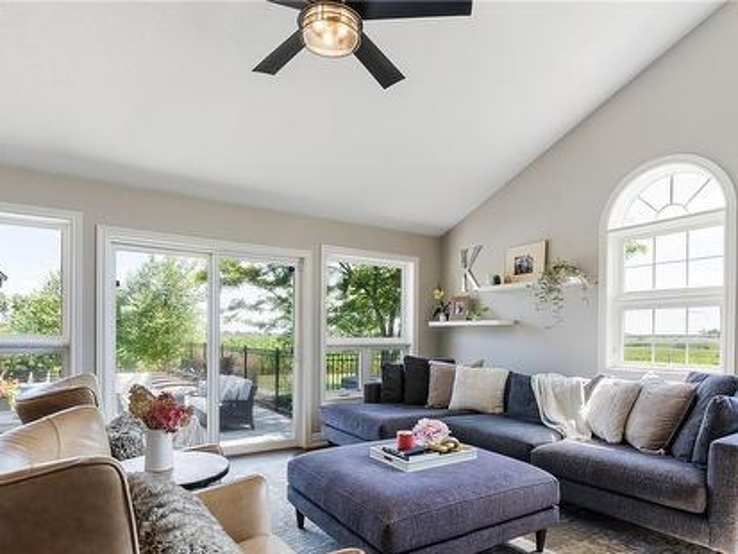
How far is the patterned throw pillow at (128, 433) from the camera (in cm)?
248.6
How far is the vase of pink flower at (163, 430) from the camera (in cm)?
203.9
